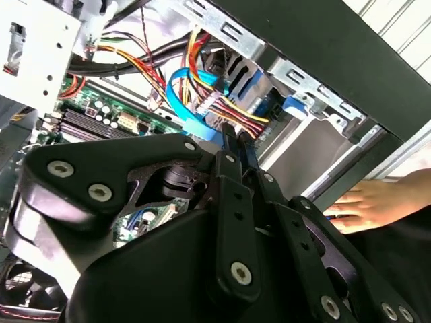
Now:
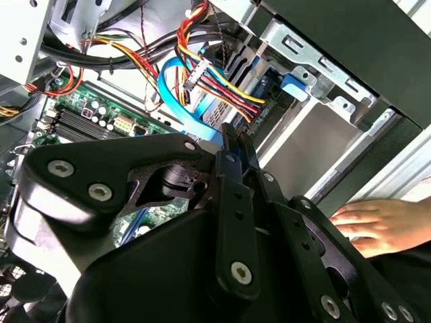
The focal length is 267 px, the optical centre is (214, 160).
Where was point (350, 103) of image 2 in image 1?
[343, 119]
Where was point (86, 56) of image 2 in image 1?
[92, 64]
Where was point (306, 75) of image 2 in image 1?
[305, 97]
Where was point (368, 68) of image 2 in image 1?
[360, 95]
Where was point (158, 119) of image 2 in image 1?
[159, 114]
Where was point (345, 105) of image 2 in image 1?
[339, 120]
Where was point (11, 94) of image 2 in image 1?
hidden
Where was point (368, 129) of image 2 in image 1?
[358, 142]
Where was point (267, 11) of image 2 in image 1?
[274, 49]
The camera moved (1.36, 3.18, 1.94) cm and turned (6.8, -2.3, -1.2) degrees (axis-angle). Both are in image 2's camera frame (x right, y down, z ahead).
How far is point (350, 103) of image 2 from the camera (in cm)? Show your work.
Match in image 1: (343, 119)
Lens distortion: small
With the camera's turn undone = (343, 119) rotated by (-6.8, 2.3, 1.2) degrees = (356, 153)
Disparity in y = 153 − 103 = 50 px
Pixels from centre = 153 − 160 = -7 px
Depth = (focal length × move down − pixels from centre × move ahead) / disparity = (267 × 3.18 − (-7) × 1.94) / 50 = (849.06 − (-13.58)) / 50 = 862.64 / 50 = 17.3 cm
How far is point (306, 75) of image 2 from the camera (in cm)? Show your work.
Match in image 1: (305, 97)
Lens distortion: small
With the camera's turn undone = (305, 97) rotated by (-6.8, 2.3, 1.2) degrees = (316, 131)
Disparity in y = 131 − 75 = 56 px
Pixels from centre = 131 − 160 = -29 px
Depth = (focal length × move down − pixels from centre × move ahead) / disparity = (267 × 3.18 − (-29) × 1.94) / 56 = (849.06 − (-56.26)) / 56 = 905.32 / 56 = 16.2 cm
